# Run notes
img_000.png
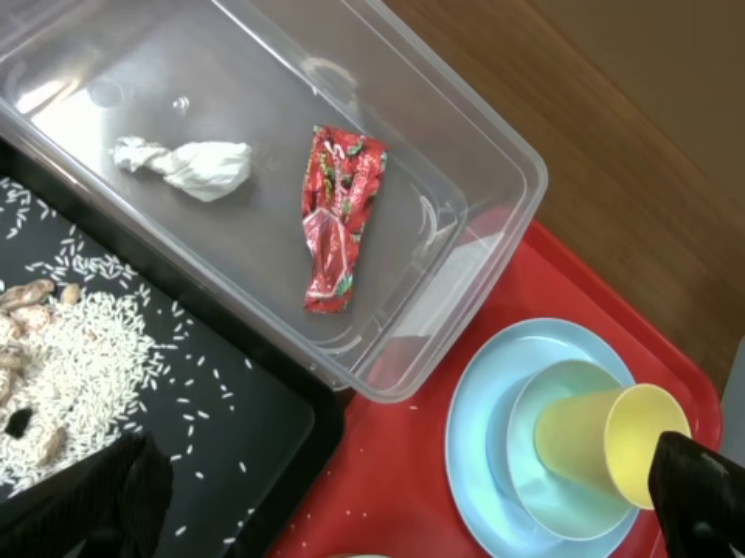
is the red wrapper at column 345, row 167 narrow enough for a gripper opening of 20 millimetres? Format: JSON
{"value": false}

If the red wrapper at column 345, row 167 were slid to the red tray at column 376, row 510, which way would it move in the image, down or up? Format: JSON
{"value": "down"}

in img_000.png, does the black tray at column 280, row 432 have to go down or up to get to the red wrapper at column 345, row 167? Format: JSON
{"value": "up"}

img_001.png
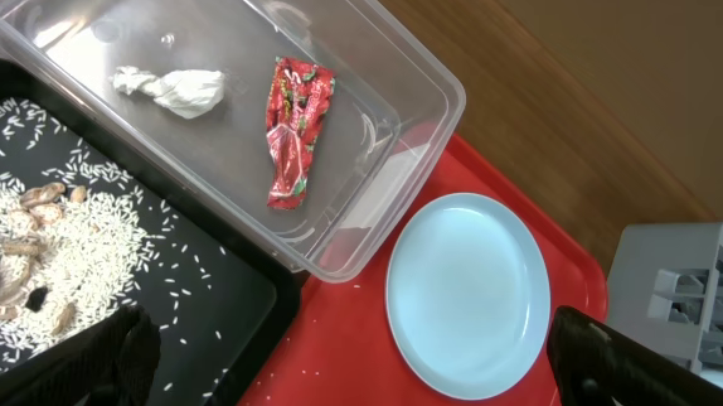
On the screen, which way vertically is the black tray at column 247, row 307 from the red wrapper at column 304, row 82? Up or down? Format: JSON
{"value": "down"}

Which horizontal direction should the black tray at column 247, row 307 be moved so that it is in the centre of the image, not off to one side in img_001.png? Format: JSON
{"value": "right"}

